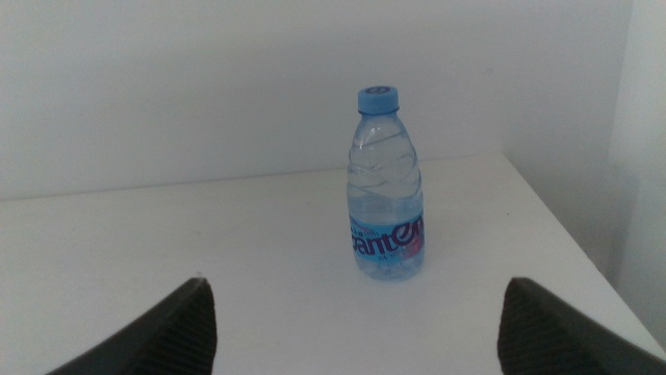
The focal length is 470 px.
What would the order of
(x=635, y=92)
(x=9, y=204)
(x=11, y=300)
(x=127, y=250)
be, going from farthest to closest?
1. (x=9, y=204)
2. (x=635, y=92)
3. (x=127, y=250)
4. (x=11, y=300)

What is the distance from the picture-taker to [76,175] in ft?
2.190

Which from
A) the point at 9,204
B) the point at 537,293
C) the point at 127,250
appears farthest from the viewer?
the point at 9,204

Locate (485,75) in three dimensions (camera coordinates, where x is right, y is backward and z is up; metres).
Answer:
(0.189, -0.587, 0.138)

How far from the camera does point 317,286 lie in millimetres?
419

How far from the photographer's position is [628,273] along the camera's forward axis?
23.91 inches

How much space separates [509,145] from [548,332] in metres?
0.576

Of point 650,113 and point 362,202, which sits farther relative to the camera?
point 650,113

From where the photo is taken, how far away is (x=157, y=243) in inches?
20.41

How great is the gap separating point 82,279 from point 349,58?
15.09 inches

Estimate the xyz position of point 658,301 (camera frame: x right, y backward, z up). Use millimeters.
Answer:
(378, -549, -134)

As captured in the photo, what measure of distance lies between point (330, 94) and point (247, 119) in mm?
116

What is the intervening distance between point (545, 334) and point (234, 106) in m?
0.565

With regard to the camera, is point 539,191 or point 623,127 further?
point 539,191

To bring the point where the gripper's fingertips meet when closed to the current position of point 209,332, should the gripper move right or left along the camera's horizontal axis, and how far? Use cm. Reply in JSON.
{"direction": "left", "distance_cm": 3.6}

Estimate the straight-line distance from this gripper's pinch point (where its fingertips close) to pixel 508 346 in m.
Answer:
0.036

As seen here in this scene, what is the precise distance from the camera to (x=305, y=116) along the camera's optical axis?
0.621m

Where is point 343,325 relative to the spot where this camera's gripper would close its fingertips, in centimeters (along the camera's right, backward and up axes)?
(0.2, -25.4, -7.8)

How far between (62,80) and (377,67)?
40.0 cm

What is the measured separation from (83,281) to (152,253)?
0.223 ft

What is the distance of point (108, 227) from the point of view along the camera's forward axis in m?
0.563

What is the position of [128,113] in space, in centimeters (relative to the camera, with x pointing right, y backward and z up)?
(-27.0, -62.4, 9.7)

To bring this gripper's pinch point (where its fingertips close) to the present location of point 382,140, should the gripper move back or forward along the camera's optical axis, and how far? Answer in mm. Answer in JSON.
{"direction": "forward", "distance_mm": 243}

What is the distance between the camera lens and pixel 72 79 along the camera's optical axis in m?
0.603

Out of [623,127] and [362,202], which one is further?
[623,127]

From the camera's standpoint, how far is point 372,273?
0.411 metres

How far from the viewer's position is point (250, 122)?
62.6 centimetres
